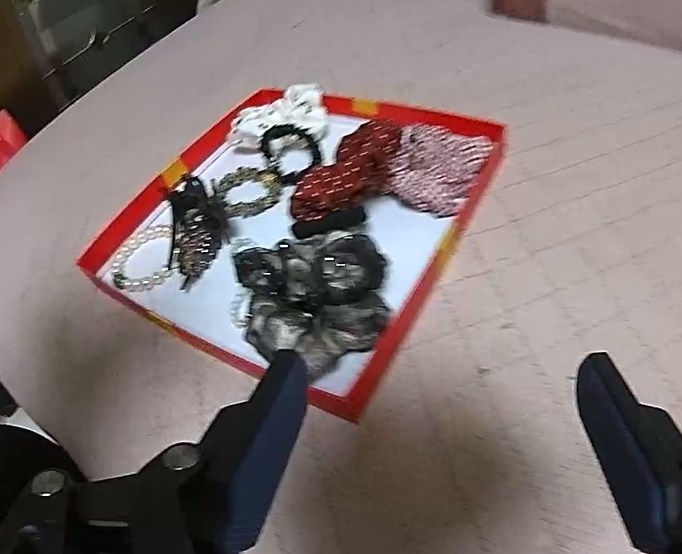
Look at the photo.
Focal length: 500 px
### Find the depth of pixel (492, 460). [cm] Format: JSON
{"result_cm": 23.2}

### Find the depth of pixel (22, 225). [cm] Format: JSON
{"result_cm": 49.4}

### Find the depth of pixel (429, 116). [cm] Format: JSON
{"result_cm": 40.1}

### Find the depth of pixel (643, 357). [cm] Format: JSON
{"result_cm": 24.6}

